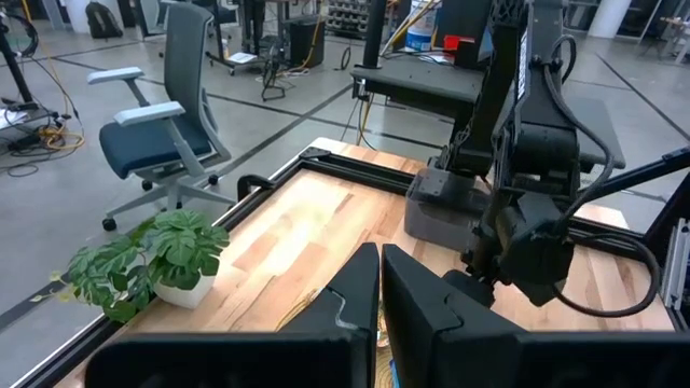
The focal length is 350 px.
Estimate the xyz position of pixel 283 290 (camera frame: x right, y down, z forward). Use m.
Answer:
(-0.099, 0.141, 0.528)

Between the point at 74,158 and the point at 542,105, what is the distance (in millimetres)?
2803

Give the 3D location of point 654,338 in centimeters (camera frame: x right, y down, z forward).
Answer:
(3.1, 1.4, 3.5)

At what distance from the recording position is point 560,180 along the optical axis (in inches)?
13.81

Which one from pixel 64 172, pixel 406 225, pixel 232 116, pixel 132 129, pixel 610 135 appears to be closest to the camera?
pixel 406 225

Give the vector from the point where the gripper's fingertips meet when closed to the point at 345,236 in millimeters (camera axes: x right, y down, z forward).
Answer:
(-15, 53, 532)

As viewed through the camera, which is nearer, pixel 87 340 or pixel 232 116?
pixel 87 340

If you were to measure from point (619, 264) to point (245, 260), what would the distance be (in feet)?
2.177

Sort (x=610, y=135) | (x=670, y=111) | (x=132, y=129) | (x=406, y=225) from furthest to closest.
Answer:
(x=670, y=111), (x=132, y=129), (x=610, y=135), (x=406, y=225)

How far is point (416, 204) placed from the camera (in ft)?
2.059

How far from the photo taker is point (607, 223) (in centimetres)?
71.4

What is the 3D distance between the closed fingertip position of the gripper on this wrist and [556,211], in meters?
0.283

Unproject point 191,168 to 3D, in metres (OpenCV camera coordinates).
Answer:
(-0.700, -0.128, 1.552)

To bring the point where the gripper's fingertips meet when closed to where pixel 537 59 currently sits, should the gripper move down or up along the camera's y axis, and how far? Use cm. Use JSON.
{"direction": "up", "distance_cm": 17.0}

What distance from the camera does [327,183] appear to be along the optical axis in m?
0.786

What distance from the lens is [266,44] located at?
3.849 metres

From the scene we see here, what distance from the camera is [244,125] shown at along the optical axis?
110.41 inches

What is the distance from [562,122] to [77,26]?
5693 millimetres

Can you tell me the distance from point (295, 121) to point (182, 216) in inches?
101.54

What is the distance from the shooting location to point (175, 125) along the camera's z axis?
1456mm

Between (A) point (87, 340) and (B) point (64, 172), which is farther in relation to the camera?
(B) point (64, 172)

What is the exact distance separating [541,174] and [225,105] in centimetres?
316.7

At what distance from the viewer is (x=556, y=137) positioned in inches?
13.55

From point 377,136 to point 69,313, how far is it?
2.153 m

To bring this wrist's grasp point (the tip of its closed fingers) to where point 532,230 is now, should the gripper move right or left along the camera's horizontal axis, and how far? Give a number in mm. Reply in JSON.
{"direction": "right", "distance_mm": 154}

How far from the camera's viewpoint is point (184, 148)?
4.916 feet
